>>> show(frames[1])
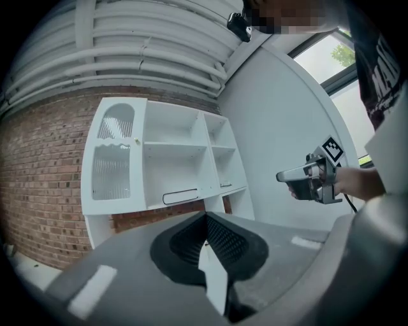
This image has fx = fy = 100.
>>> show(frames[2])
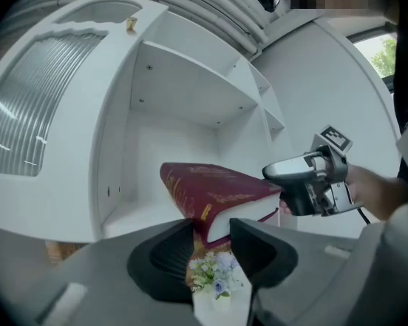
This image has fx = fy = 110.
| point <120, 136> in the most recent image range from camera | 22.3cm |
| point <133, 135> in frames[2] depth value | 32.0cm |
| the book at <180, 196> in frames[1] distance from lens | 40.5cm |
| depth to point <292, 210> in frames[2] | 15.7cm |
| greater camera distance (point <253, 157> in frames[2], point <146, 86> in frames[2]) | point <253, 157> in frames[2] |
